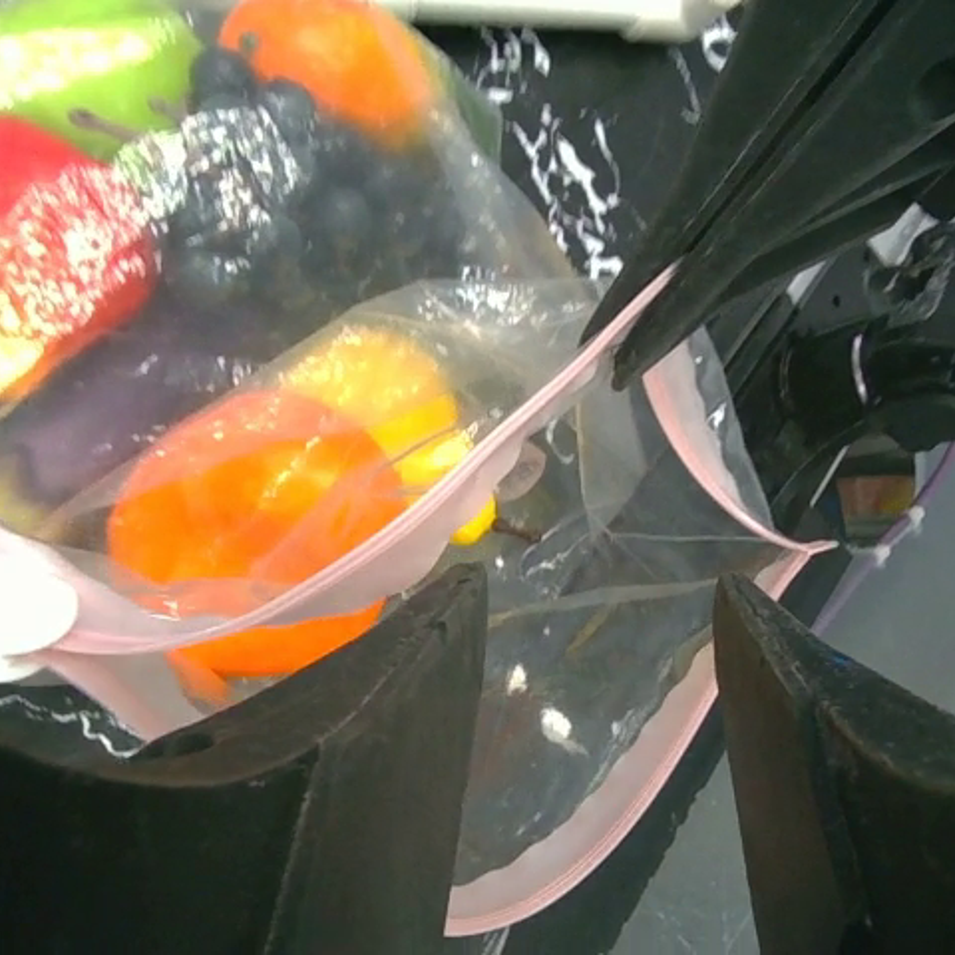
1. Suppose another picture is butted against this photo's right edge. Is the red fruit at pixel (24, 269) nearer that shared border than the opposite edge?
no
2. If you push the red fruit at pixel (24, 269) sideways from its left side, as seen from the camera, does it move away from the gripper or toward the gripper?
toward the gripper
